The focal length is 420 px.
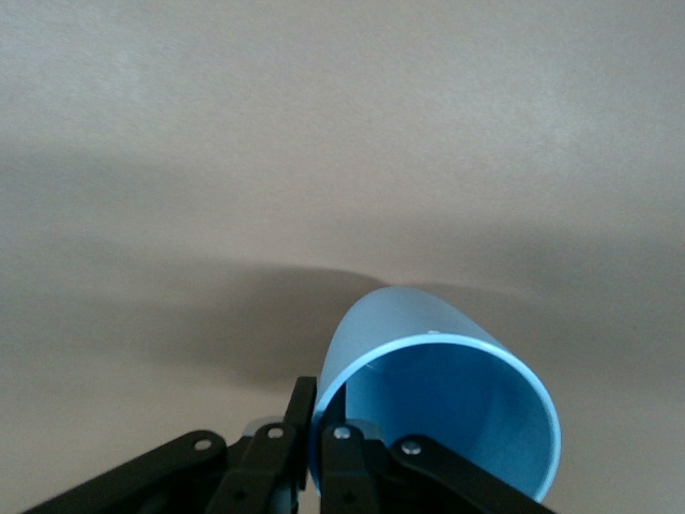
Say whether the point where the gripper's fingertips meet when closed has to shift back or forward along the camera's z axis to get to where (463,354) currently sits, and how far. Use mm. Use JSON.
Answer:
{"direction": "forward", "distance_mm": 43}

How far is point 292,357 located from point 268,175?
0.109 metres

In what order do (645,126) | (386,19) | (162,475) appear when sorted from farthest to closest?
(645,126), (386,19), (162,475)

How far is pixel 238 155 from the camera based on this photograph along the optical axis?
0.219m

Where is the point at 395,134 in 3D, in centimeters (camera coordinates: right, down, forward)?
(2.7, -6.8, 22.2)

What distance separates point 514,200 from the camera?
0.236 metres

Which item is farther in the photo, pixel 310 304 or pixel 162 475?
pixel 310 304

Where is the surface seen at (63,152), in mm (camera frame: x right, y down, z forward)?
(-145, -56, 211)

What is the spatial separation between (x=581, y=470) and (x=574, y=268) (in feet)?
0.495

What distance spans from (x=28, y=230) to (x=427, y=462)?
0.762 feet

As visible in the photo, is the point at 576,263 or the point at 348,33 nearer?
the point at 348,33

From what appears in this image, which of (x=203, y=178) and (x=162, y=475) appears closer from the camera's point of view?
(x=162, y=475)

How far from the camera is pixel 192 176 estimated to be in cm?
22.0

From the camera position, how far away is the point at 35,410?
24.7cm

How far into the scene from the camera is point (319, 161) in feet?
0.731

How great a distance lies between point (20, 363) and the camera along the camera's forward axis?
0.783 feet

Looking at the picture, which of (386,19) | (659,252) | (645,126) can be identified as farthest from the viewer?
(659,252)

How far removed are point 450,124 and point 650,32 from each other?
11.5 cm

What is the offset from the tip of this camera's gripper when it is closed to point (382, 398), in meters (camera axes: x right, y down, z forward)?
(0.030, 0.011, 0.056)

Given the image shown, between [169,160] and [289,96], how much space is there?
7.1 cm

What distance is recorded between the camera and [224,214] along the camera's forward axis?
22.6 centimetres

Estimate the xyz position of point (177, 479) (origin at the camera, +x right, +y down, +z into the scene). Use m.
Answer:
(-0.041, 0.053, 0.100)

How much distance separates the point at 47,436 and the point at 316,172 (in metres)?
0.229

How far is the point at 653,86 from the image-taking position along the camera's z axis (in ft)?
0.741

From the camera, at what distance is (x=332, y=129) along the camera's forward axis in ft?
0.719

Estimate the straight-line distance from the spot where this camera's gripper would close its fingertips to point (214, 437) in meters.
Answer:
0.056

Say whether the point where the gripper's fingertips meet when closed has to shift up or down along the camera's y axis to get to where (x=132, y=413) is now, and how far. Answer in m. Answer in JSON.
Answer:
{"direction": "down", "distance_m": 0.031}
